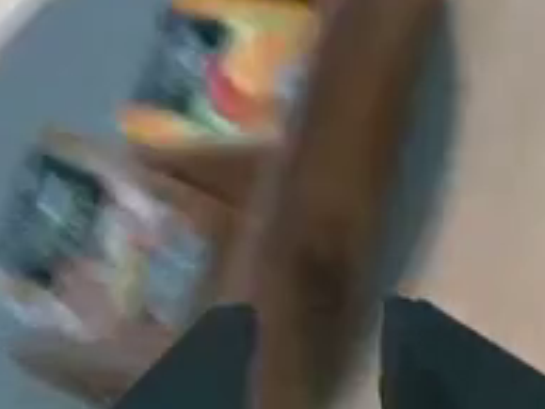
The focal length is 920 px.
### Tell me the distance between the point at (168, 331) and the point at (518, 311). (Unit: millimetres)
107mm

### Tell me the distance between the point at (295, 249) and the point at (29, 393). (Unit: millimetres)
154mm

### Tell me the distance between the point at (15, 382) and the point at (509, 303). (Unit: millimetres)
206mm

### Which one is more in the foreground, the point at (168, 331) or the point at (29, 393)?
the point at (168, 331)

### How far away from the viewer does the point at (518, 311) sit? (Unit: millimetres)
253mm

